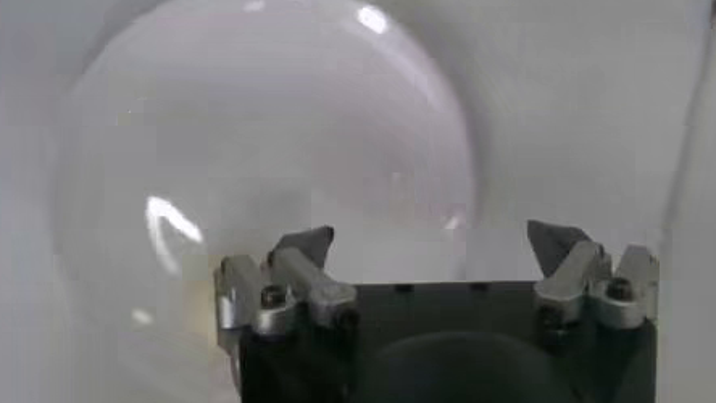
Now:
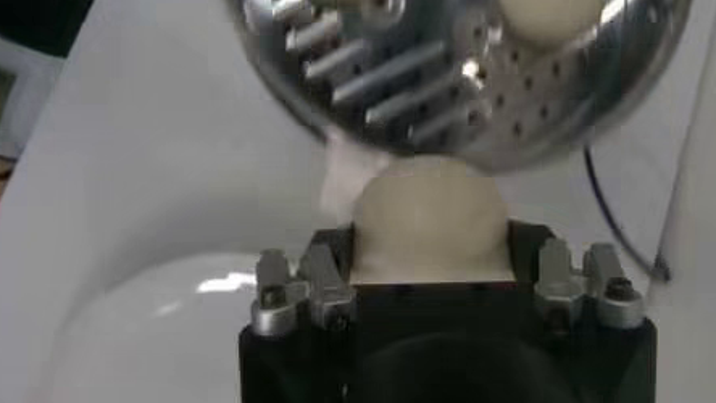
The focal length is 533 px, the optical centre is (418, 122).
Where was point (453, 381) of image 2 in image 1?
on the gripper
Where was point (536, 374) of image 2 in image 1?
on the gripper
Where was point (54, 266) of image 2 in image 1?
[66, 13]
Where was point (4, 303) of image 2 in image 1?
[14, 53]
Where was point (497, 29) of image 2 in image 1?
out of view
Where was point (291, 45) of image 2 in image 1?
out of view
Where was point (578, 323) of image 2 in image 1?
on the gripper
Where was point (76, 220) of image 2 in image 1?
out of view
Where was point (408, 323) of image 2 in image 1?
on the gripper
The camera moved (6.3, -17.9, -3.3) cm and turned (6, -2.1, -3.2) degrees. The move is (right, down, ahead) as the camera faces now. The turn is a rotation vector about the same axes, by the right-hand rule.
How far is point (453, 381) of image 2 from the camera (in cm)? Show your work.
Same point in image 1: it moves with the camera, so can't triangulate
Depth ≈ 12.0 cm
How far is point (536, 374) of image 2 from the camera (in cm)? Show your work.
Same point in image 1: it moves with the camera, so can't triangulate
Depth ≈ 12.1 cm
